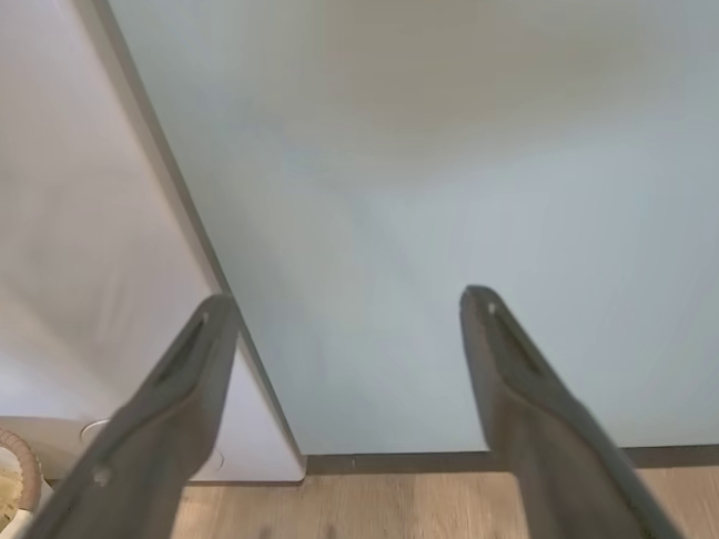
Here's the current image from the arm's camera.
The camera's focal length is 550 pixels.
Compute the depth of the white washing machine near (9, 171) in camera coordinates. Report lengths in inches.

In camera coordinates, the white washing machine near (9, 171) has a depth of 8.9 in.

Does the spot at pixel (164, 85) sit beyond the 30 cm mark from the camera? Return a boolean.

False

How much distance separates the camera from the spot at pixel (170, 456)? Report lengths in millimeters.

The spot at pixel (170, 456) has a depth from the camera of 76 mm.

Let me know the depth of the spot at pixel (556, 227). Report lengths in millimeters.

The distance from the camera to the spot at pixel (556, 227) is 242 mm.

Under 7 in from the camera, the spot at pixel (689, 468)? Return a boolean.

False

